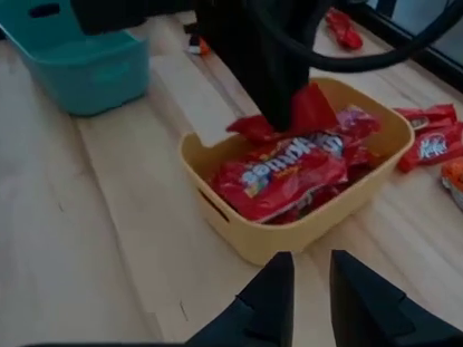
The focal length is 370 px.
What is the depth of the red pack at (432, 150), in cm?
32.6
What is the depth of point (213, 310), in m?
0.224
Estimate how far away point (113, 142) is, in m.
0.317
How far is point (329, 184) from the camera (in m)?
0.221
